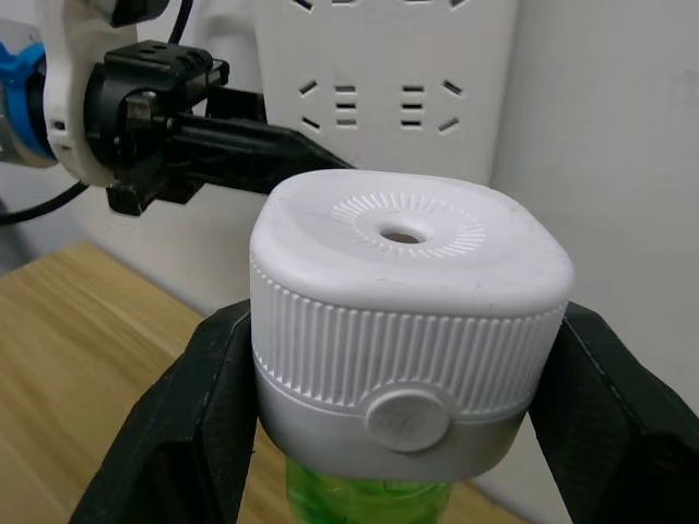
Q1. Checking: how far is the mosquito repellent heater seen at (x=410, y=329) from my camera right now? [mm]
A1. It's 62 mm away.

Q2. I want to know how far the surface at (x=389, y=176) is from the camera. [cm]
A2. 10.7 cm, roughly.

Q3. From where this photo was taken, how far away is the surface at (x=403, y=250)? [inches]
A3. The surface at (x=403, y=250) sits about 2.8 in away.

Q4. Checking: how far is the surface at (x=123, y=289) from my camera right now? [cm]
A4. It's about 53.0 cm away.

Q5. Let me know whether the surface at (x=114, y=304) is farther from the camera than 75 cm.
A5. No

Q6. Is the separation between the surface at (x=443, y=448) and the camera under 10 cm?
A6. Yes

